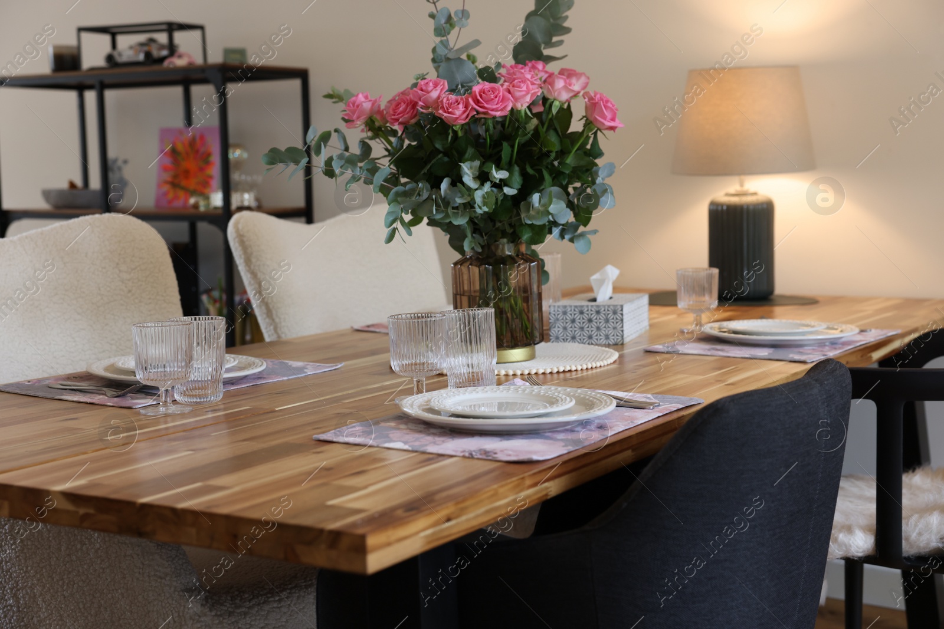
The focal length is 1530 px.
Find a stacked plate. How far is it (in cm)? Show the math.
Pixel: (508, 408)
Opposite edges: (402, 408), (616, 405)
Size in pixels = √((616 - 402)² + (408 - 405)²) = 214 px
Physical size ≈ 26.2 cm
Depth = focal length · physical size / size in pixels = 1530 · 26.2 / 214 = 187.3 cm
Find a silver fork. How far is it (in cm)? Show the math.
Pixel: (616, 397)
Opposite edges: (525, 379), (657, 405)
Size in pixels = √((657 - 525)² + (405 - 379)²) = 135 px
Physical size ≈ 17.2 cm
Depth = focal length · physical size / size in pixels = 1530 · 17.2 / 135 = 194.9 cm
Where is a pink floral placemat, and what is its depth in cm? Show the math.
Pixel: (501, 445)
Opposite edges: (314, 437), (702, 400)
Size in pixels = √((702 - 314)² + (437 - 400)²) = 390 px
Physical size ≈ 45.6 cm
Depth = focal length · physical size / size in pixels = 1530 · 45.6 / 390 = 178.9 cm
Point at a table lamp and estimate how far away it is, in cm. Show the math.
Pixel: (740, 149)
Opposite edges: (742, 300), (744, 68)
Size in pixels = √((744 - 742)² + (300 - 68)²) = 232 px
Physical size ≈ 47.5 cm
Depth = focal length · physical size / size in pixels = 1530 · 47.5 / 232 = 313.3 cm
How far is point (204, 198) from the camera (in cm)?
431.2
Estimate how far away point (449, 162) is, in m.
2.190
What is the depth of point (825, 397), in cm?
172.5
